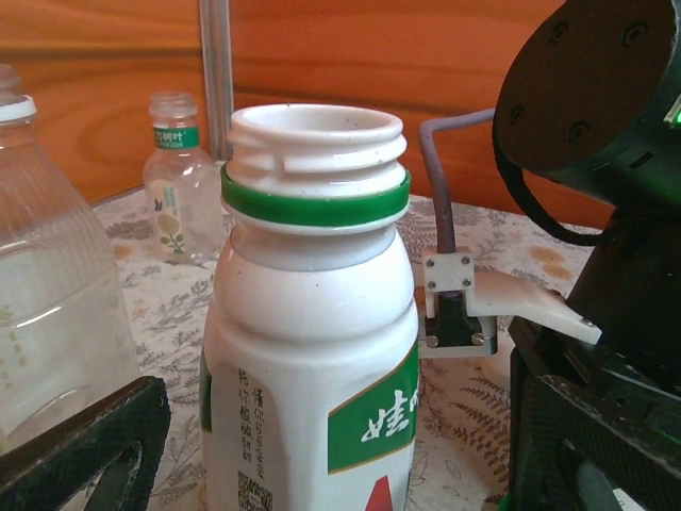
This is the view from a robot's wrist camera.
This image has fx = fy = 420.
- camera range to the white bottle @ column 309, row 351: 0.08 m
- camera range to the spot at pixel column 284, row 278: 0.08 m
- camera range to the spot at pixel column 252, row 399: 0.09 m
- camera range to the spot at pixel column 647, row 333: 0.16 m
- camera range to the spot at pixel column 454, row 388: 0.29 m
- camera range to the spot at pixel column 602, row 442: 0.07 m
